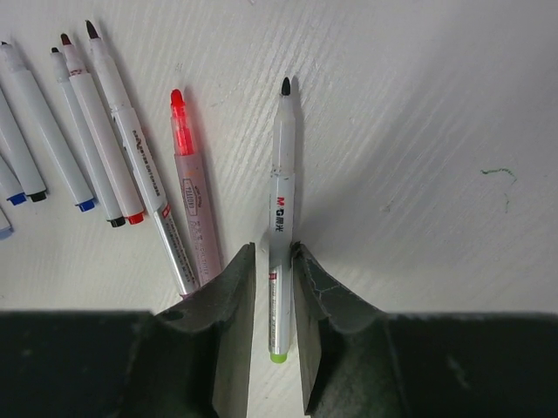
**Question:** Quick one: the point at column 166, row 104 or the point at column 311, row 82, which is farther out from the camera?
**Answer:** The point at column 166, row 104.

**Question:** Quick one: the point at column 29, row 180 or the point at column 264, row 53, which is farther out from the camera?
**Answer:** The point at column 29, row 180.

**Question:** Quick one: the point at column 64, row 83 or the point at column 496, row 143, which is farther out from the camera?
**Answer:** The point at column 64, row 83.

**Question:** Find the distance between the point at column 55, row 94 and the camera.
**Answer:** About 6.3 inches.

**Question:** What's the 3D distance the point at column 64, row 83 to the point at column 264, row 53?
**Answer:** About 3.7 inches.

